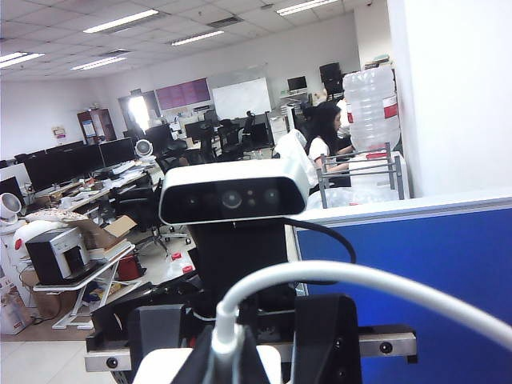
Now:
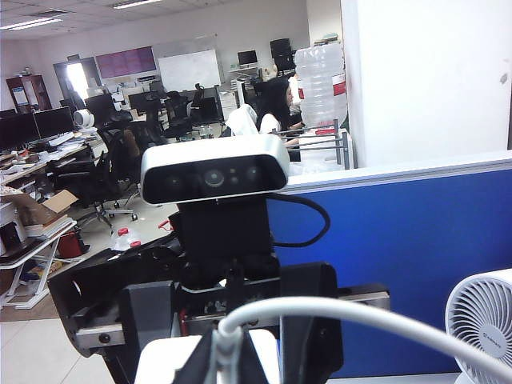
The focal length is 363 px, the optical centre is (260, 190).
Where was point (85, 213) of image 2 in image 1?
[143, 237]
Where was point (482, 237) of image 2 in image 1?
out of view
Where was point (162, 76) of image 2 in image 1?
[215, 105]
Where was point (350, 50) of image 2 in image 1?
[401, 72]
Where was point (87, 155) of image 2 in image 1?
[146, 182]
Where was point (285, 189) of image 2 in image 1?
[328, 221]
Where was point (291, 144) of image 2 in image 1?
[340, 169]
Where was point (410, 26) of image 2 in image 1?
[465, 44]
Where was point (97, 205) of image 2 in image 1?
[154, 229]
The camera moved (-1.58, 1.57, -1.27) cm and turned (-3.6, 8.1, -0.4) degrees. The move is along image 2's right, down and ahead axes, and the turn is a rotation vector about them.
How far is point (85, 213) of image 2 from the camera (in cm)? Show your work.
Same point in image 1: (143, 237)
Lens distortion: small
Without the rotation = (143, 237) rotated by (3.6, -8.1, 0.4) degrees = (84, 215)
Disparity in y = 215 - 213 = 2 px, too small to triangulate
Estimated depth ≈ 339.4 cm
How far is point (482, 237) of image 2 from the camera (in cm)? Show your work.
Same point in image 1: out of view, so can't triangulate
Estimated depth ≈ 60.5 cm
